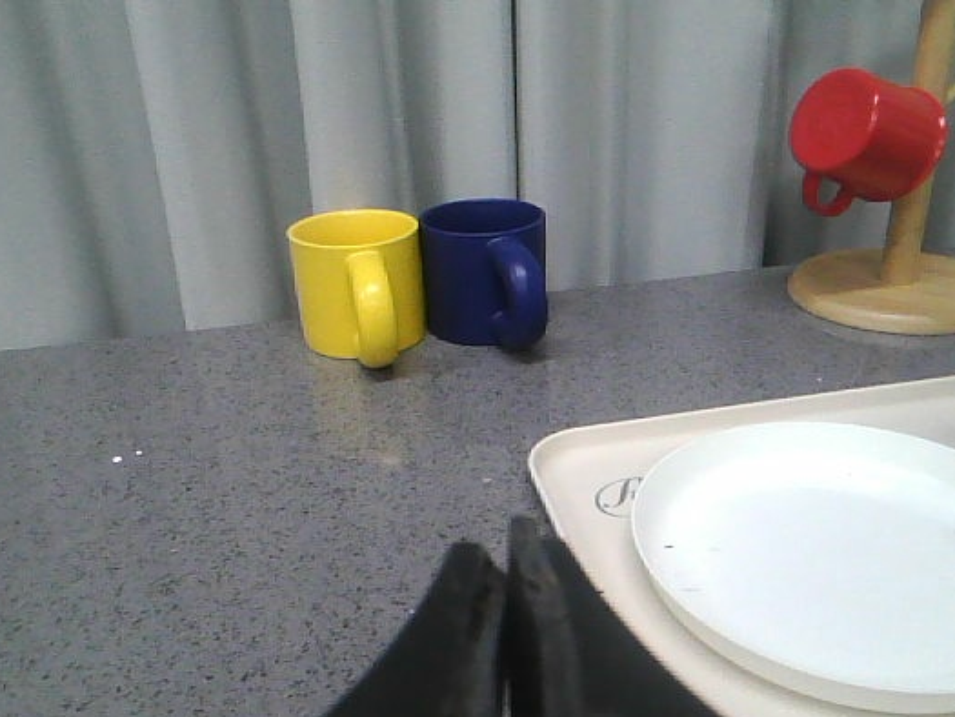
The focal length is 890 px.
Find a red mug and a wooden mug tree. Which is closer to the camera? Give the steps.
Red mug: at (868, 131), depth ≈ 53.9 cm
Wooden mug tree: at (895, 290), depth ≈ 64.5 cm
Depths: 53.9 < 64.5
Closer to the camera: red mug
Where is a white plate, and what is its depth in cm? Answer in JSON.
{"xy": [872, 568], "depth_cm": 38.6}
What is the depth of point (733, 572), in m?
0.389
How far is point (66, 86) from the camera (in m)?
0.610
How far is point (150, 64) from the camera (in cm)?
58.4
